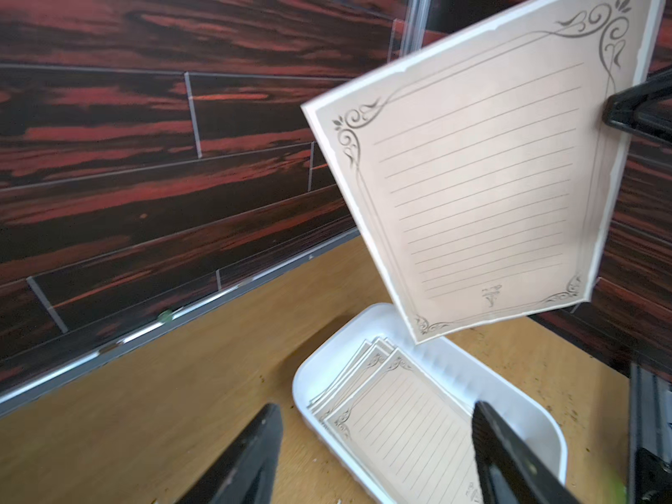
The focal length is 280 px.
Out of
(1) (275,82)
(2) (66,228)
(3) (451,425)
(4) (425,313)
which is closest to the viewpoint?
(4) (425,313)

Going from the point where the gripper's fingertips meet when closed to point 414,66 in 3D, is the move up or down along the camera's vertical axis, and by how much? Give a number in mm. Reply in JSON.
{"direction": "up", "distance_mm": 147}

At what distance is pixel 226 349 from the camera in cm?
51.0

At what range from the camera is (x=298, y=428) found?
418 millimetres

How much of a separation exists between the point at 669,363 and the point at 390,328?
57.1cm

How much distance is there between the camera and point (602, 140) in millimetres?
160

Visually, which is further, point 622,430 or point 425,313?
point 622,430

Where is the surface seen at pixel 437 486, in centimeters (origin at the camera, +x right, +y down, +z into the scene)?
(13.8, 29.7, 36.3)

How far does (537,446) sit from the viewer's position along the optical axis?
37.3 centimetres

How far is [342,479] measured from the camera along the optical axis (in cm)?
37.1

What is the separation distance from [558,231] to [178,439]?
1.634ft

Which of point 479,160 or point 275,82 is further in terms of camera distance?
point 275,82

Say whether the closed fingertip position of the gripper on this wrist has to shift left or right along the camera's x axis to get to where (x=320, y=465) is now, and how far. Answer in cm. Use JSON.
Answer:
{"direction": "left", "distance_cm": 3.1}

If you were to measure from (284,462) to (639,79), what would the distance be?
1.613 feet

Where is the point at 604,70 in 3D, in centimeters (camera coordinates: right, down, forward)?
(14.9, -9.5, 14.0)

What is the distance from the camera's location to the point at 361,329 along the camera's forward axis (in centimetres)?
51.6

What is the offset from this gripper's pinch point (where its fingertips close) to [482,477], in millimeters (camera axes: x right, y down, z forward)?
(31, 11, -16)

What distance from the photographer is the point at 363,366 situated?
493mm

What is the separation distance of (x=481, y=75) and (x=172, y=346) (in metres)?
0.56

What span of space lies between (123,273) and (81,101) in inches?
8.62

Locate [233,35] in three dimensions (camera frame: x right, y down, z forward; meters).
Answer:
(-0.136, -0.276, 0.408)

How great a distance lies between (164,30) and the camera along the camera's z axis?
1.181 ft

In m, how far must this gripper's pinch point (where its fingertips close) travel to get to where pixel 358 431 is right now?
0.37

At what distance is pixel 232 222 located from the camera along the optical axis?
55.2 centimetres

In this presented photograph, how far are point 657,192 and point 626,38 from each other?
19.92 inches

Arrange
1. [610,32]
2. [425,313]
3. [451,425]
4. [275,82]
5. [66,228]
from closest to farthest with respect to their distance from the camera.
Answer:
[610,32], [425,313], [66,228], [451,425], [275,82]

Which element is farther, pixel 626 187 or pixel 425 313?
pixel 626 187
